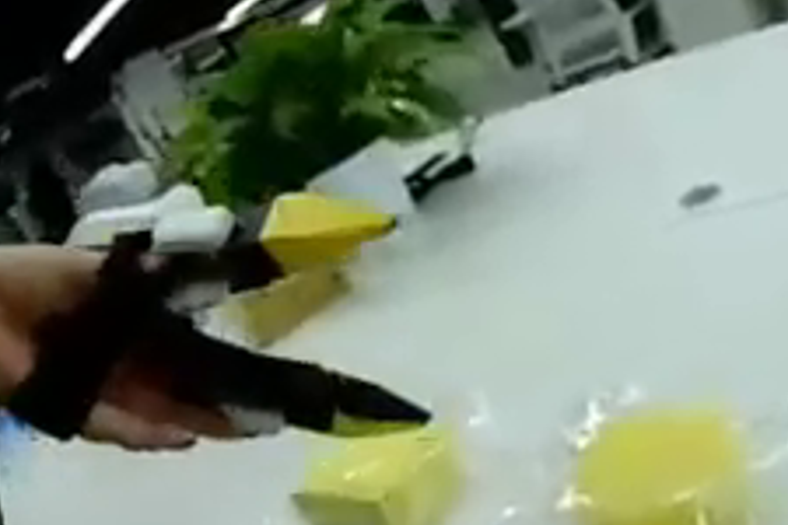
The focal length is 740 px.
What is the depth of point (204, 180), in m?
0.874
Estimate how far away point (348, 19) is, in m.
0.831
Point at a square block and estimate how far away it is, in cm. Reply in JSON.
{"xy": [372, 488], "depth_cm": 39.6}
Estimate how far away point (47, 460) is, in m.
0.916
